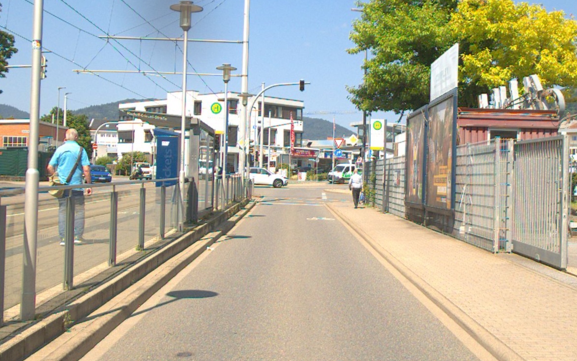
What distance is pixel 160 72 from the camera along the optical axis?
3839cm

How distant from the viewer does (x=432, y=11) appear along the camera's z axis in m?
33.2

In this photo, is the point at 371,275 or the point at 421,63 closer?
the point at 371,275

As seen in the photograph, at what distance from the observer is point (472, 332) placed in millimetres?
7773

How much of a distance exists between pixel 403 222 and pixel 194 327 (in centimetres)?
1598

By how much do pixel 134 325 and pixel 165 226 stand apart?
20.7ft

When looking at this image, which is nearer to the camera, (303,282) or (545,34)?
(303,282)

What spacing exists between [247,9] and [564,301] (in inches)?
1219

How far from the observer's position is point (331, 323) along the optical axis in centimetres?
818

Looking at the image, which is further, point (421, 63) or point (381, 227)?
point (421, 63)

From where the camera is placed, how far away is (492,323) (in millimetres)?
7754

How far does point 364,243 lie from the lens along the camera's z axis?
17633mm

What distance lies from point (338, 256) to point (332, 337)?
7438 millimetres

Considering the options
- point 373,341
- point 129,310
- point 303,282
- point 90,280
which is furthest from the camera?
point 303,282

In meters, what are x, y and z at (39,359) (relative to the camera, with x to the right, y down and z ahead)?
(-1.93, 1.32, 6.23)

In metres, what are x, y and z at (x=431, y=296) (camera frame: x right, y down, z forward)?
(1.84, 1.41, 10.12)

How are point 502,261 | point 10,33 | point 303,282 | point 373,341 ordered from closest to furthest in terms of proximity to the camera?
1. point 373,341
2. point 303,282
3. point 502,261
4. point 10,33

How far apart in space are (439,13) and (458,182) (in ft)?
55.7

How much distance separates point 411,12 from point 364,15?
311 cm

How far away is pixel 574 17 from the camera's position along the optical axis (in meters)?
33.7

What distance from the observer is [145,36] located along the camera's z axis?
126ft

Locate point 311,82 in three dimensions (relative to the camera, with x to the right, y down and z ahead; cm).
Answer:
(131, -523, 4418)

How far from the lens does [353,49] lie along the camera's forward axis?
37.4 m
